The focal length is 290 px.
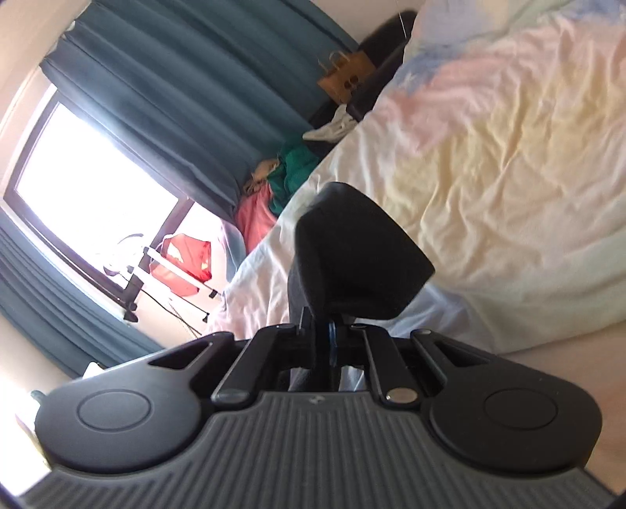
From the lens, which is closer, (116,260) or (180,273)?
(116,260)

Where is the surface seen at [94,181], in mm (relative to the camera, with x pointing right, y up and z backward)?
(-1522, 427, -1518)

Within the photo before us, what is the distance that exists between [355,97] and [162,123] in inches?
42.23

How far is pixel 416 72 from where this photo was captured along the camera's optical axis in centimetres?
61.8

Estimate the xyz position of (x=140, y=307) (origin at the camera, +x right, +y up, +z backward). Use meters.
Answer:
(-1.177, -0.414, -1.635)

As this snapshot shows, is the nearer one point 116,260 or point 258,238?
point 116,260

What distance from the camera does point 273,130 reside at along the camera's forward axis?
1590mm

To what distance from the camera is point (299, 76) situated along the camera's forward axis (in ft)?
5.13

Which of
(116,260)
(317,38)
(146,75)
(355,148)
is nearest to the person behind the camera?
(355,148)

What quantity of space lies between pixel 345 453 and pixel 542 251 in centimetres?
24.9

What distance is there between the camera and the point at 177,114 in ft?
4.61

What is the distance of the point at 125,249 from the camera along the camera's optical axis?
3.671ft

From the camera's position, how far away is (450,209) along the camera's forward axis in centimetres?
33.0

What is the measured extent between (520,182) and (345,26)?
1851 mm

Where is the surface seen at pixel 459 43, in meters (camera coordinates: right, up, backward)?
(0.353, 0.507, -0.543)

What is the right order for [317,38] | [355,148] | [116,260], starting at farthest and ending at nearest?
1. [317,38]
2. [116,260]
3. [355,148]

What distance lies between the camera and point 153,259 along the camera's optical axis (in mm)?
1290

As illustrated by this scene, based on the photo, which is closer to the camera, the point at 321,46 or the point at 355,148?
the point at 355,148

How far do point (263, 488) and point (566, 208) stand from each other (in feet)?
0.96

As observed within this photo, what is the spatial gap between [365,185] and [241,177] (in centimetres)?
118.4

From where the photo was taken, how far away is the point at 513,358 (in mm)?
162

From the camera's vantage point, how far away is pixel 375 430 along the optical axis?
0.05 metres

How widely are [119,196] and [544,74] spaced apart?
2.12 meters
